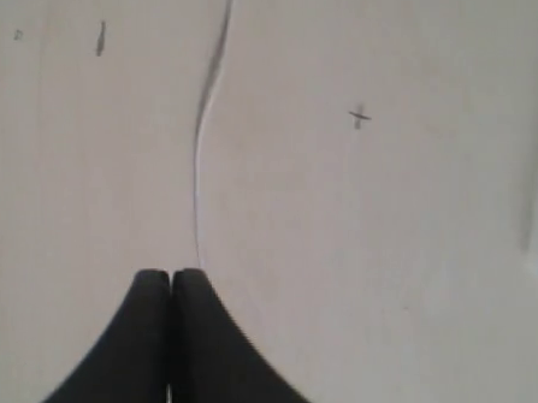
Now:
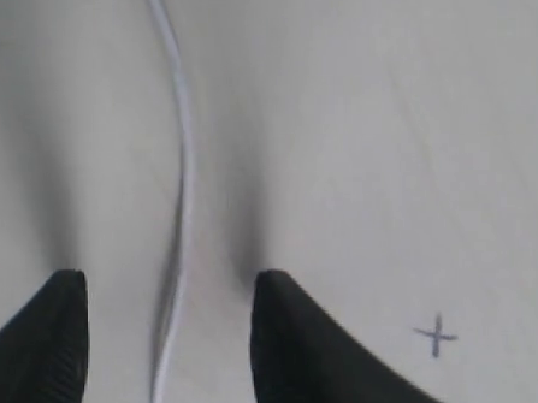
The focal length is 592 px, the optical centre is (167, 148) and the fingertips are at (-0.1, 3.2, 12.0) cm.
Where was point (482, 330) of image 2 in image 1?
[386, 116]
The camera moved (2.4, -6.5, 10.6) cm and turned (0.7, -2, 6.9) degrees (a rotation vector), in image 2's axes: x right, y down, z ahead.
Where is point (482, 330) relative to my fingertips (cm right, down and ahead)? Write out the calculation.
Same point in image 1: (386, 116)
Lens distortion: small
Corrected for the turn = (386, 116) rotated by (-0.7, 2, -6.9) degrees = (404, 95)
Disparity in y = 95 − 330 = -235 px
Pixels from centre = 95 − 148 = -53 px
Depth = (focal length × move down − pixels from centre × move ahead) / disparity = (592 × (-6.5) − (-53) × 10.6) / (-235) = (-3848 − (-561.8)) / (-235) = -3286.2 / (-235) = 14.0 cm
Right of the camera ≈ 7.3 cm
Down from the camera ≈ 4.2 cm
Offset = (right, down, depth) − fingertips = (7.3, 4.2, 14.0) − (-0.1, 3.2, 12.0) = (7.4, 1.0, 2.0) cm
Is that point where the fingertips would close? no
